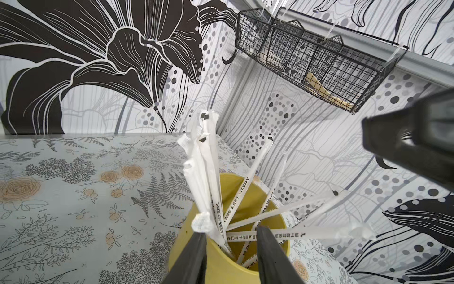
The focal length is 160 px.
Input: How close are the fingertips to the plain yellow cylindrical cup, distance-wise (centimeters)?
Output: 6.3 centimetres.
